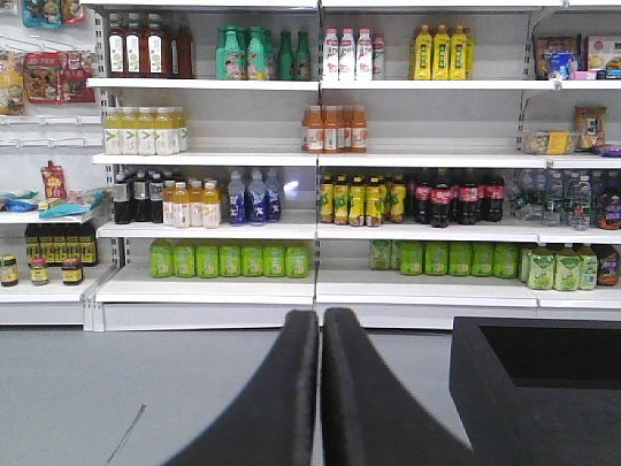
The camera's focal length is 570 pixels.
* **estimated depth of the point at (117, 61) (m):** 2.13
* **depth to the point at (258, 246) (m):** 2.25
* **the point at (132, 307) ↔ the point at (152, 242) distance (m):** 0.29
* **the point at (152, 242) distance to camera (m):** 2.35
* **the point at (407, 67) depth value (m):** 2.35
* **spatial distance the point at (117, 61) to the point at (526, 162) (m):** 1.59
